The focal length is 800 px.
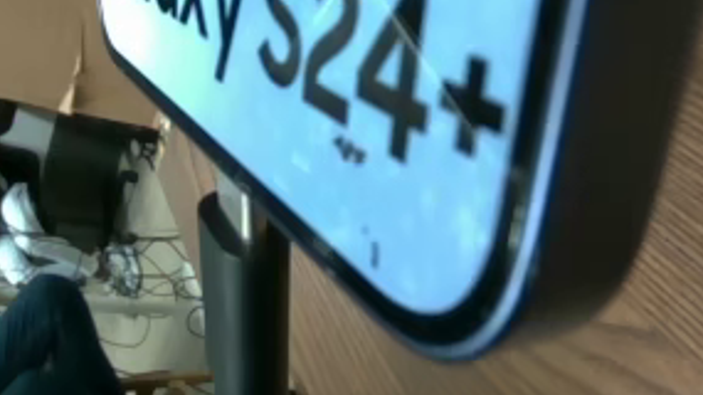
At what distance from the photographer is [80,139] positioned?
11.130 ft

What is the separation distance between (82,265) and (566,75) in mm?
3400

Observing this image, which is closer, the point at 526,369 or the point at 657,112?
the point at 657,112

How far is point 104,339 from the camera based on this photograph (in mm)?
3104

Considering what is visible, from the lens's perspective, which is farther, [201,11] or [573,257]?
[201,11]

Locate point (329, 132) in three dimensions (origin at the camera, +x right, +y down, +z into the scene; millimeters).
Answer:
(-1, -4, 46)

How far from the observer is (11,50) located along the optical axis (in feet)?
2.420

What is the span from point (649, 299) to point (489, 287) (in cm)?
29.2

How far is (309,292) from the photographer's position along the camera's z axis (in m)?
0.534

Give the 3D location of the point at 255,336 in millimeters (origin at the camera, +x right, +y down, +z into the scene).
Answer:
(-10, 15, 84)

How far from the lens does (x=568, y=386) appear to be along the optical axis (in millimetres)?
335

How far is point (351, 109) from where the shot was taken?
0.145ft

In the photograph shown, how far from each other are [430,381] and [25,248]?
3090mm

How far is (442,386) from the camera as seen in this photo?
402mm

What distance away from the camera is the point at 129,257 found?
3.304 meters

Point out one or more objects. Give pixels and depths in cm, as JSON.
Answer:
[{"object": "charger connector", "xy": [242, 322], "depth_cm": 8.3}]

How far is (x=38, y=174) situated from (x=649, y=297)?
11.241ft

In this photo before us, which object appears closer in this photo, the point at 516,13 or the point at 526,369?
the point at 516,13
